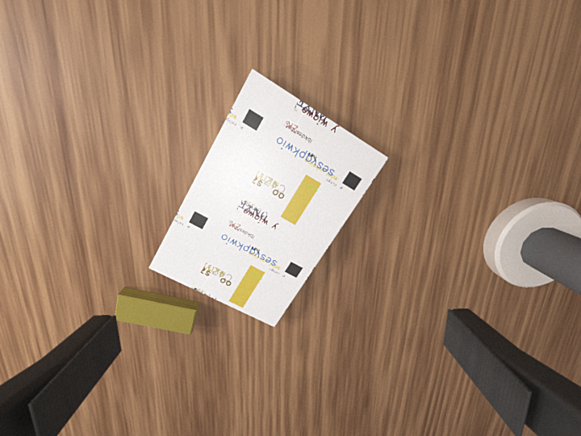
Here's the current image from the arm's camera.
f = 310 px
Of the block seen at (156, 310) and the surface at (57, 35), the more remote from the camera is the block seen at (156, 310).
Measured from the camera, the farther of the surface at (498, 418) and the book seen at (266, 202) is the surface at (498, 418).
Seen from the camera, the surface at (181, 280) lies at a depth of 29 centimetres.
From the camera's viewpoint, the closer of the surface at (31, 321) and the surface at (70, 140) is the surface at (70, 140).
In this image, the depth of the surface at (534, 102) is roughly 28 centimetres.
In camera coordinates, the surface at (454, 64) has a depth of 26 centimetres.
